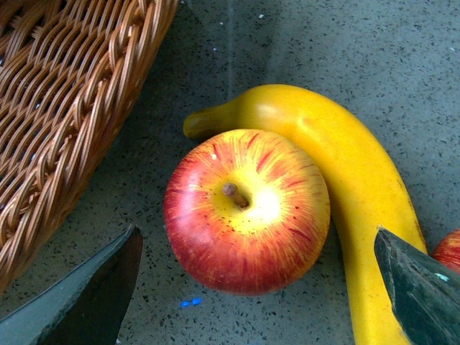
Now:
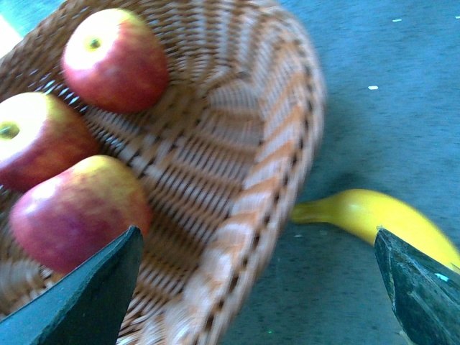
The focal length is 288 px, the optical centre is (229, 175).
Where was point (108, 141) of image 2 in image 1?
out of view
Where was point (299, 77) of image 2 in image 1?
out of view
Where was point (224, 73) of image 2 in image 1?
out of view
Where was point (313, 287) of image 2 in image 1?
hidden
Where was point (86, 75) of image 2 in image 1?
out of view
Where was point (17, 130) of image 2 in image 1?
out of view
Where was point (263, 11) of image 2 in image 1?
out of view
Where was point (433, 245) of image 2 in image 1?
[355, 148]
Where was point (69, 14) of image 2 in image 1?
out of view
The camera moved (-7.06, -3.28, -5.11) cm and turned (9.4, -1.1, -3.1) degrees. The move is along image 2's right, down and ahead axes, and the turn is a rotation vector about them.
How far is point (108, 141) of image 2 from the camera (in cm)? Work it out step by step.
Same point in image 1: out of view, so can't triangulate
Depth by eye: about 24.2 cm
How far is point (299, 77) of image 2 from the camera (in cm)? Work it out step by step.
Same point in image 1: out of view, so can't triangulate
Depth by eye: about 19.5 cm
